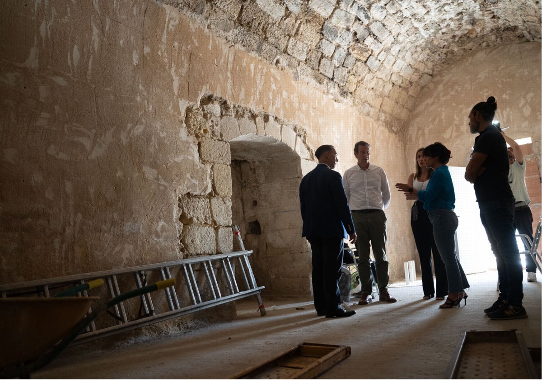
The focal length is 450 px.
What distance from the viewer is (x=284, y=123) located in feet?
17.5

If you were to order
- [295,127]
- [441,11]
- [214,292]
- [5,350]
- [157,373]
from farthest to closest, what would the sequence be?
1. [441,11]
2. [295,127]
3. [214,292]
4. [157,373]
5. [5,350]

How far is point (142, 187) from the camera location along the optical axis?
355 centimetres

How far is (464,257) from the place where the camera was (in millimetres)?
7367

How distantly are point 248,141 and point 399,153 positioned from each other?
13.8 feet

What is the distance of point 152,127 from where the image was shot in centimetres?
370

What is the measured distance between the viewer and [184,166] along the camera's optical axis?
3930 millimetres

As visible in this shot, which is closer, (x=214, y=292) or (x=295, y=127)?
(x=214, y=292)

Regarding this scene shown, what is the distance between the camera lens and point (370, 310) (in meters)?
4.01

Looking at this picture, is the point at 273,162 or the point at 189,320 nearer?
the point at 189,320

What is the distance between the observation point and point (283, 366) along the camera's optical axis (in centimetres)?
225

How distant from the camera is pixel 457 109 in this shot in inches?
320

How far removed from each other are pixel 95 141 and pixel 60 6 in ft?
3.22

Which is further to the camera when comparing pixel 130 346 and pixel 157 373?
pixel 130 346

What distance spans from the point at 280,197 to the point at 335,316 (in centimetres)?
223

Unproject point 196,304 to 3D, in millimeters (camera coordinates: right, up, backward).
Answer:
(-579, -888, -3510)

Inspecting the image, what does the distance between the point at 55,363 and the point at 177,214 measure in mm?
1486

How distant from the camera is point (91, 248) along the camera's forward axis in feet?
10.3

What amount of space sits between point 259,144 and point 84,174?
250 centimetres

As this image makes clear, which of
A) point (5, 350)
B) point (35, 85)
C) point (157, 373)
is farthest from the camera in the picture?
point (35, 85)

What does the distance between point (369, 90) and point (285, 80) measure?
2230 mm

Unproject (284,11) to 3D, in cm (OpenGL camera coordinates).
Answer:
(15, 197, -498)

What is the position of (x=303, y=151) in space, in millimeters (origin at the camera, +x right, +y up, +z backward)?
(410, 483, -5637)
